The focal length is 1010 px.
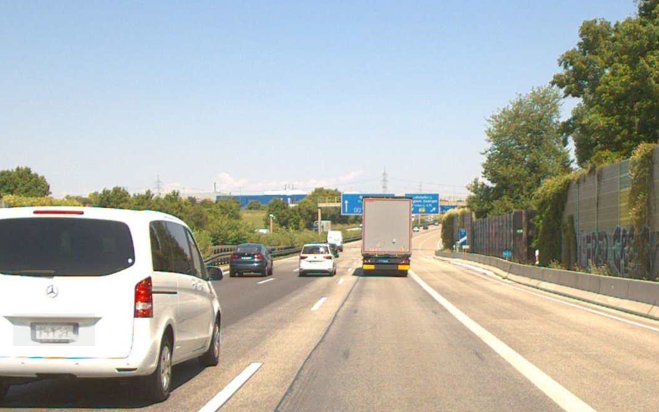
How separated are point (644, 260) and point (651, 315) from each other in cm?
900

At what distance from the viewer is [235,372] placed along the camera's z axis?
12.4 m

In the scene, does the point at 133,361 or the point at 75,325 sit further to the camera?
the point at 133,361

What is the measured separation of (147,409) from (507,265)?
45.4 m

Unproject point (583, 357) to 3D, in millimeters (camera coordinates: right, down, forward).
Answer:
(3663, 2076, 14380)

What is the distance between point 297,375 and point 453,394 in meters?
2.36

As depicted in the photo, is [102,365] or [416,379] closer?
[102,365]

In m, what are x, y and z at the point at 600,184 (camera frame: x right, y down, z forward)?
(10.81, -0.81, 39.97)

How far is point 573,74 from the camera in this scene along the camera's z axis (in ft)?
171

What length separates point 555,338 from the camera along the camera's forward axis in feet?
56.9

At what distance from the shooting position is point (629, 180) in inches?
1382

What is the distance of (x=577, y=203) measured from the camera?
147ft

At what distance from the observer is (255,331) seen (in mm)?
18454

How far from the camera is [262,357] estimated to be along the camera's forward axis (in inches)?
554

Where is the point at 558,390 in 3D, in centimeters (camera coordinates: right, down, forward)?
(250, 192, 1087)

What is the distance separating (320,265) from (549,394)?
39.5 m

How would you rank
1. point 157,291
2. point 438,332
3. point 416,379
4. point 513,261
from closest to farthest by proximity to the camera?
point 157,291, point 416,379, point 438,332, point 513,261

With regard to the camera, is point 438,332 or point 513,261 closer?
point 438,332

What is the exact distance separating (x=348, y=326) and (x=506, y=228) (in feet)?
151

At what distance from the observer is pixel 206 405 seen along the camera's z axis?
32.4 ft

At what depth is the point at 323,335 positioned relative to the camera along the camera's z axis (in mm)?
17822

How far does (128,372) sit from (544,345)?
359 inches

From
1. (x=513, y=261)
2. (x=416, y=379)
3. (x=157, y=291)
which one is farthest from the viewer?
(x=513, y=261)
